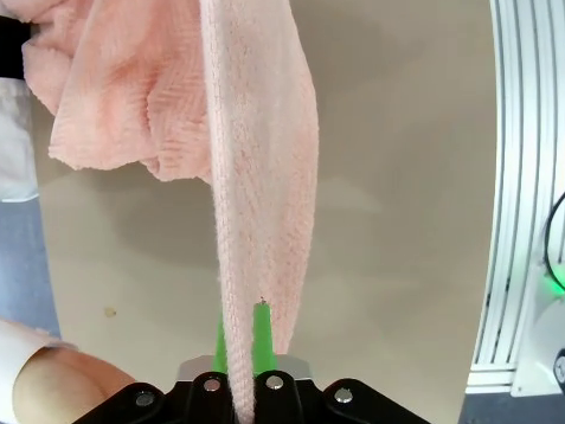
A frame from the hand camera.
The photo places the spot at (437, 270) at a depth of 47.9 centimeters.
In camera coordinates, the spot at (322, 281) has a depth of 50.2 centimeters.
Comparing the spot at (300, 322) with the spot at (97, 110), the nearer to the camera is the spot at (97, 110).
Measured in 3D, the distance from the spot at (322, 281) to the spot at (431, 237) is 13.7 centimeters.
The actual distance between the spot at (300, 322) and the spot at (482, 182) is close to 27.3 centimeters.
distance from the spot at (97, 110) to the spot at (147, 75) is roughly 7.3 centimeters
